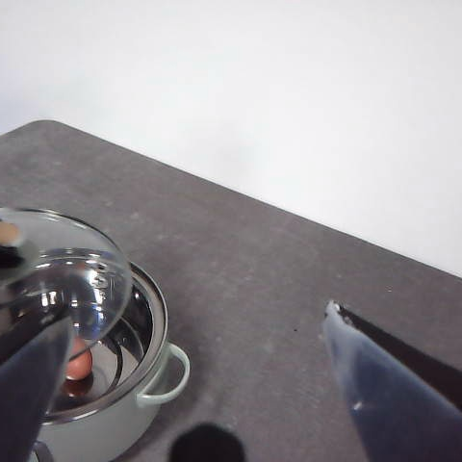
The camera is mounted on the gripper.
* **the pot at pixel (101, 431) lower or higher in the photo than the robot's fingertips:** lower
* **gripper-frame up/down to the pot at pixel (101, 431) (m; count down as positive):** 0.265
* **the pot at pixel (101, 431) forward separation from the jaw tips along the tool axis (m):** 0.209
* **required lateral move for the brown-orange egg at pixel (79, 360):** left
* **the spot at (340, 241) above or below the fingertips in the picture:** above
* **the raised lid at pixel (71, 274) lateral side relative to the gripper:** left
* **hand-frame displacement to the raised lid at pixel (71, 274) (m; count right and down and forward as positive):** (-0.159, 0.176, 0.369)
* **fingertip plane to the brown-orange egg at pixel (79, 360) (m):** 0.317
